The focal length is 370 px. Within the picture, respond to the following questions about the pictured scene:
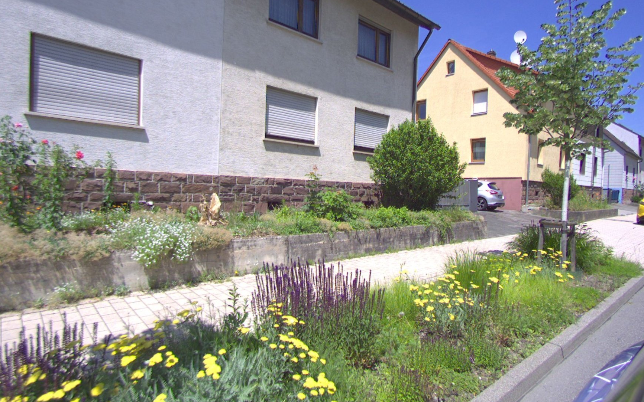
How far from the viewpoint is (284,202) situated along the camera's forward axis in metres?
9.62

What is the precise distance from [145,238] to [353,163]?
24.8 ft

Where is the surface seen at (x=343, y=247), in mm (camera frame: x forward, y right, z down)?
(7186, 407, 872)

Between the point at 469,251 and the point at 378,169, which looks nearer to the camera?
the point at 469,251

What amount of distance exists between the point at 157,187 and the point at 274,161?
303 cm

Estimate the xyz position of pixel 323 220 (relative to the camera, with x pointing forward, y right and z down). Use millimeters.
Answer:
(7054, 22, 351)

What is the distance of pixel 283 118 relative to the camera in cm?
967

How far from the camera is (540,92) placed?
21.2 ft

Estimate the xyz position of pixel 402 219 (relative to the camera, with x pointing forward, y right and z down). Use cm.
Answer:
(867, 186, 41)

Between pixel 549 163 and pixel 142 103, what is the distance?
75.7 feet

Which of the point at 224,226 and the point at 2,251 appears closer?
the point at 2,251

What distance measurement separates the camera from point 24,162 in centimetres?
497

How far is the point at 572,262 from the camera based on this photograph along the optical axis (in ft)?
22.4

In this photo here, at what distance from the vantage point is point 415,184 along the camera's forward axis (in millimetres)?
10263

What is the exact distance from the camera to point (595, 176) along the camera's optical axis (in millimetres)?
29703

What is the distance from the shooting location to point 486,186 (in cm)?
1853

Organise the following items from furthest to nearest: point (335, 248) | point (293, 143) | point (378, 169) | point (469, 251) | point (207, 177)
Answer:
1. point (378, 169)
2. point (293, 143)
3. point (469, 251)
4. point (207, 177)
5. point (335, 248)

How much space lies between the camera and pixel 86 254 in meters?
4.25

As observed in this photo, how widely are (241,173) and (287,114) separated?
2.12 meters

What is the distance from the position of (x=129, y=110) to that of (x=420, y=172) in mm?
7113

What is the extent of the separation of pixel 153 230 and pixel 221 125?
4.07 m

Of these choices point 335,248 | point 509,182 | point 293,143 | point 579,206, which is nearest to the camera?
point 335,248

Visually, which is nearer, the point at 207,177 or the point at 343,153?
the point at 207,177
